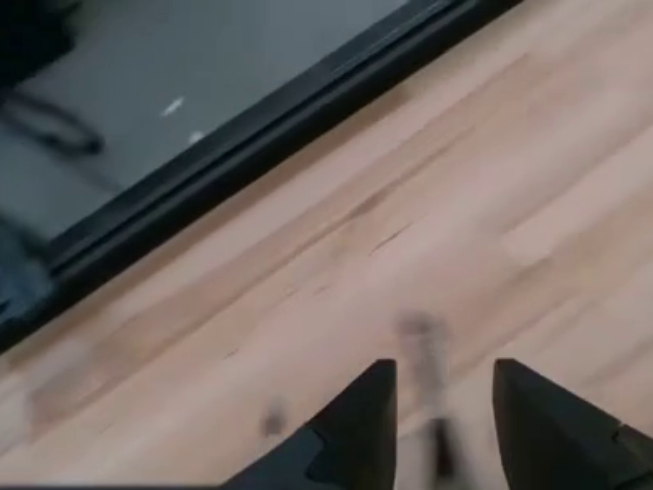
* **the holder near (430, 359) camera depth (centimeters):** 26
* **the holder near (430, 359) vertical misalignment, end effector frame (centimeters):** down 6
